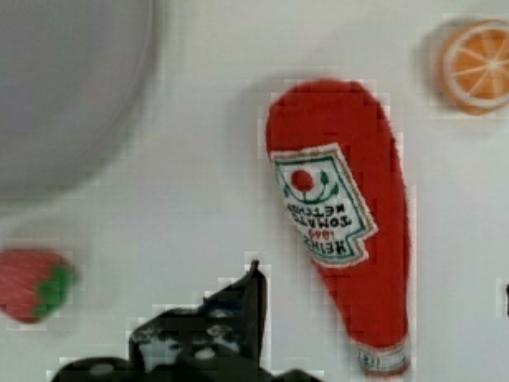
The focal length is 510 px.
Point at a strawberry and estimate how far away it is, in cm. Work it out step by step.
Location: (22, 286)
Edge pixels: (23, 248), (23, 323)
Apparent size = 323 − 248 = 75 px
Actual size ≈ 4.3 cm
Depth = focal length × actual size / apparent size = 510 × 4.3 / 75 = 29.2 cm
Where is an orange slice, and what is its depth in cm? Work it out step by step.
Location: (481, 66)
Edge pixels: (463, 26), (499, 108)
Apparent size = √((499 − 463)² + (108 − 26)²) = 90 px
Actual size ≈ 4.9 cm
Depth = focal length × actual size / apparent size = 510 × 4.9 / 90 = 27.8 cm
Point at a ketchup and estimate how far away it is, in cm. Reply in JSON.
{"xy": [346, 248], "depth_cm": 27.7}
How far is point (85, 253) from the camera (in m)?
0.31
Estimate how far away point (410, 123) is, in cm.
30.3
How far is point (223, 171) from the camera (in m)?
0.31
